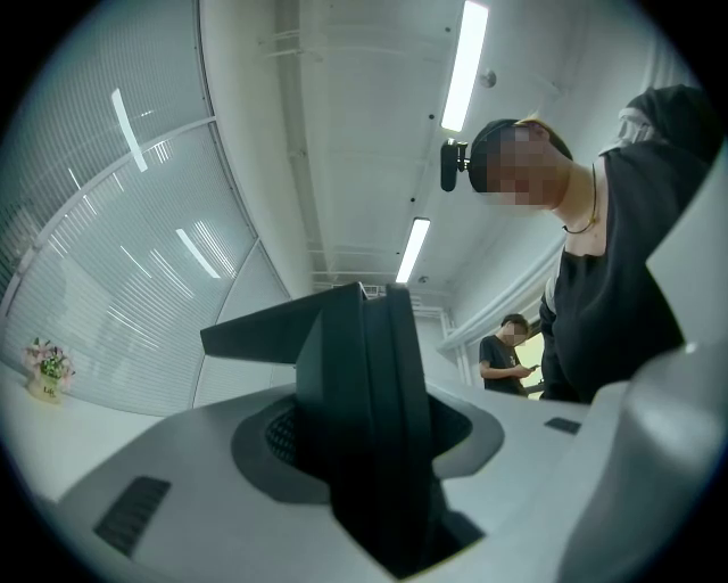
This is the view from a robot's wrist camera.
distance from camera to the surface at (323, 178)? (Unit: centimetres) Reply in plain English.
The distance from the camera to the surface at (323, 178) is 184.8 cm.

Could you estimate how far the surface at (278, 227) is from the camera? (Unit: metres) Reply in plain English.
The depth of the surface at (278, 227) is 1.779 m.

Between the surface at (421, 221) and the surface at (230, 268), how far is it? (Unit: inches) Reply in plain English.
The straight-line distance between the surface at (230, 268) and the surface at (421, 221) is 73.6 in.

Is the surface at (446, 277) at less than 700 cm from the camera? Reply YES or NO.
YES

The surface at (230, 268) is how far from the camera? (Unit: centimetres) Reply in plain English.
Looking through the camera, the surface at (230, 268) is about 111.8 cm away.

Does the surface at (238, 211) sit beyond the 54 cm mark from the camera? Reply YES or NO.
YES

